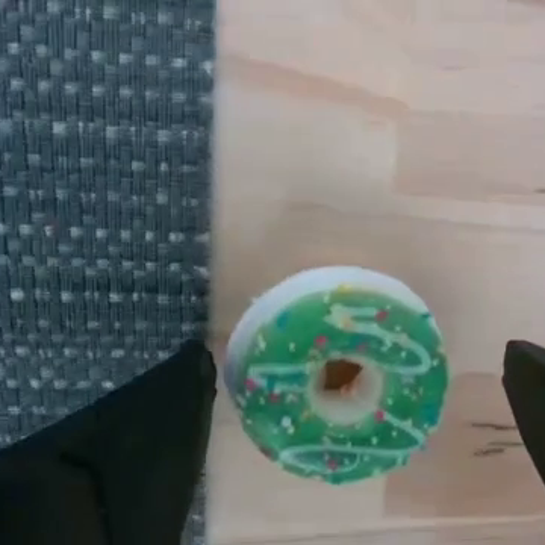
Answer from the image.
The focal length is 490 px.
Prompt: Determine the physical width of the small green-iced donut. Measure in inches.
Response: 1.8

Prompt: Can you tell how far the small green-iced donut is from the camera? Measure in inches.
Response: 4.4

